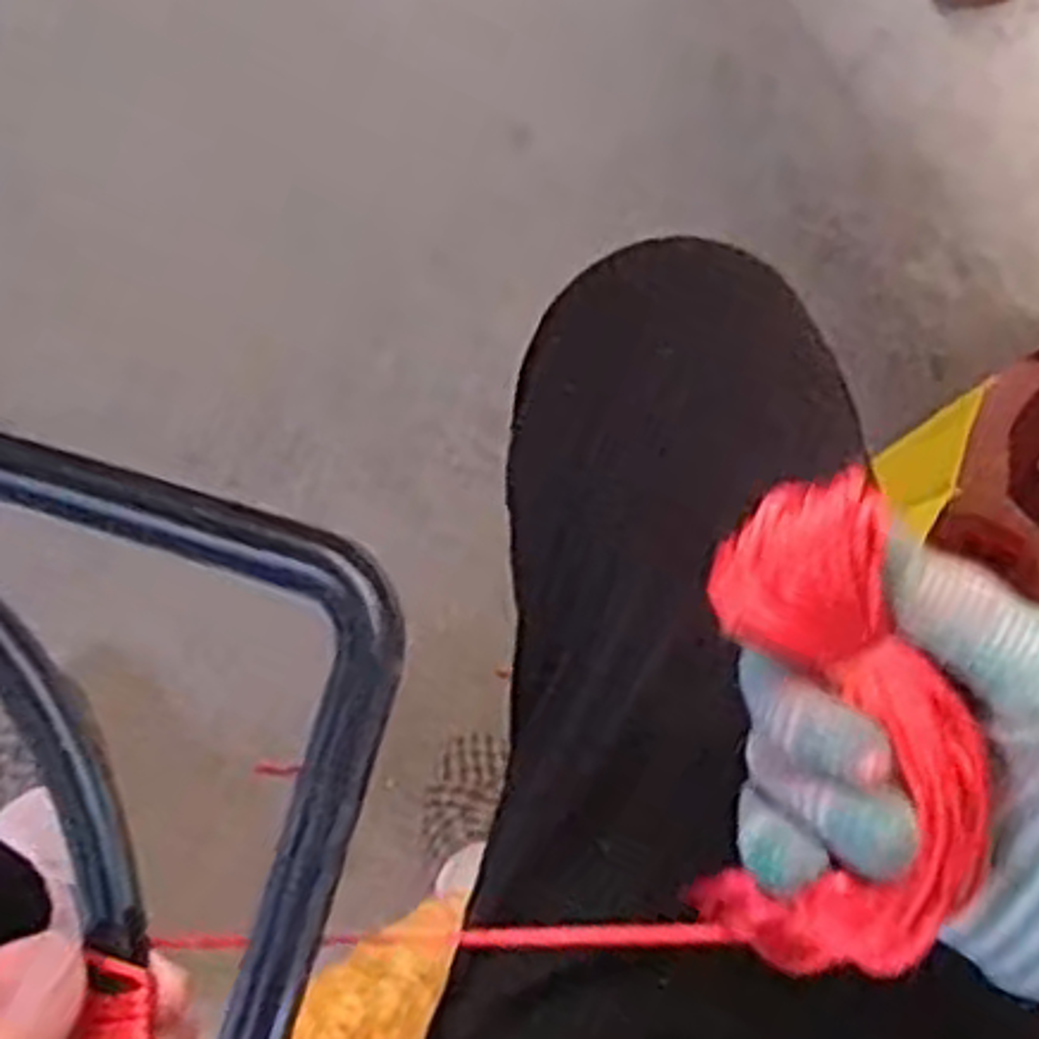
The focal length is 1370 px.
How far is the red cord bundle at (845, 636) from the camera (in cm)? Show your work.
Endpoints: (860, 468), (830, 970)
Real span: about 11.9 cm
Apparent span = sqrt((860 - 830)^2 + (970 - 468)^2) = 503 px
Distance from the camera = focal length * real span / apparent span = 1370 * 11.9 / 503 = 32.4 cm
